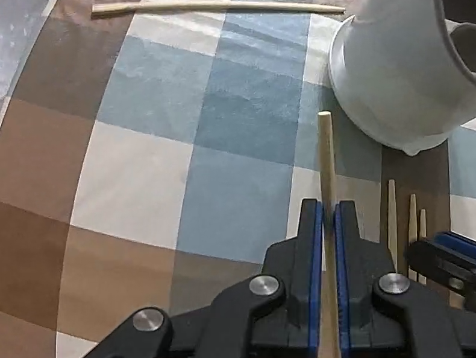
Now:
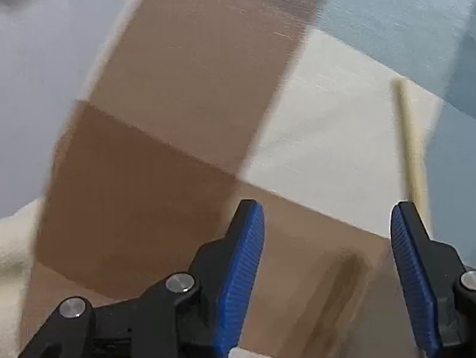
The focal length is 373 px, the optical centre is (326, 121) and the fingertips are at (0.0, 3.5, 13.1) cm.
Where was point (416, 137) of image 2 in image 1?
[176, 176]
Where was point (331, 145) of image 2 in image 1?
[118, 193]
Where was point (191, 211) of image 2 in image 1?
[47, 251]
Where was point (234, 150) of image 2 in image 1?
[64, 209]
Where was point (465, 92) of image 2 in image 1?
[213, 134]
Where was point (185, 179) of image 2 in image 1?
[41, 231]
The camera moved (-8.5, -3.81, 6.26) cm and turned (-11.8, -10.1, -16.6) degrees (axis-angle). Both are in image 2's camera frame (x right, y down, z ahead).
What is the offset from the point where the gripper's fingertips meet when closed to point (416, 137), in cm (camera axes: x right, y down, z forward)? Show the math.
Same point in image 1: (176, 176)
Lens distortion: too large to triangulate
Depth by eye ~ 14.9 cm
Right of the camera = (x - centre x) * depth / focal length = (416 - 326) * 14.9 / 373 = 3.6 cm
Down from the camera = (y - centre y) * depth / focal length = (137 - 121) * 14.9 / 373 = 0.6 cm
From the fingertips = (right, down, depth) - fingertips = (3.6, 0.6, 14.9) - (0.0, 3.5, 13.1) = (3.6, -2.9, 1.8) cm
Between the fingers? no
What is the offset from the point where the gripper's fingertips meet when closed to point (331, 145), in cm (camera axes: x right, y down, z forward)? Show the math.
Same point in image 1: (118, 193)
Lens distortion: too large to triangulate
Depth by eye ~ 13.8 cm
Right of the camera = (x - centre x) * depth / focal length = (331 - 326) * 13.8 / 373 = 0.2 cm
Down from the camera = (y - centre y) * depth / focal length = (145 - 121) * 13.8 / 373 = 0.9 cm
From the fingertips = (right, down, depth) - fingertips = (0.2, 0.9, 13.8) - (0.0, 3.5, 13.1) = (0.2, -2.6, 0.7) cm
Between the fingers? no
